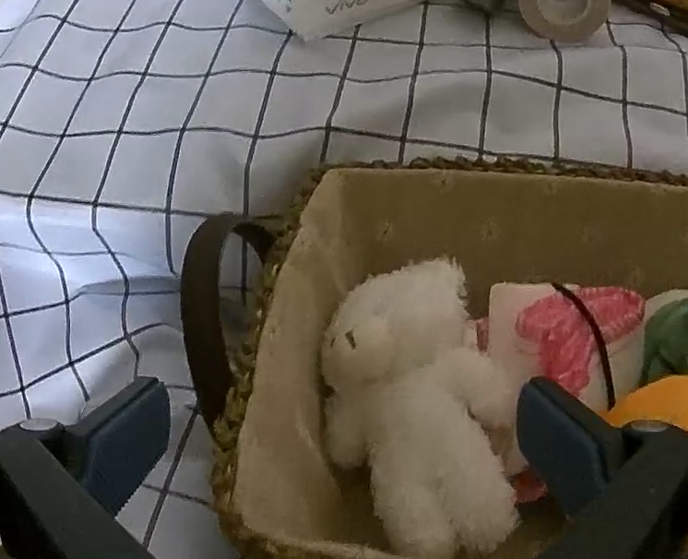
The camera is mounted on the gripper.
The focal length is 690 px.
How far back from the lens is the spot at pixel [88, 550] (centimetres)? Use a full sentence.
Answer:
Measured from the camera, the spot at pixel [88, 550] is 6.7 cm away.
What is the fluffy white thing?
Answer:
It is a plush toy animal.
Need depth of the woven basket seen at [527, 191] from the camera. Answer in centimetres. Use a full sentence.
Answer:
The distance between the camera and the woven basket seen at [527, 191] comes out to 28.5 cm.
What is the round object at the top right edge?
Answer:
It is a roll of tan tape.
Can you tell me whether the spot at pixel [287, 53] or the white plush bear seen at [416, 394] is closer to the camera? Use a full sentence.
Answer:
Between the spot at pixel [287, 53] and the white plush bear seen at [416, 394], the one that comes first in depth is the white plush bear seen at [416, 394].
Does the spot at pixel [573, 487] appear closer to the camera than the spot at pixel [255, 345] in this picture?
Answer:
Yep.
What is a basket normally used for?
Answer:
Holding and carrying things.
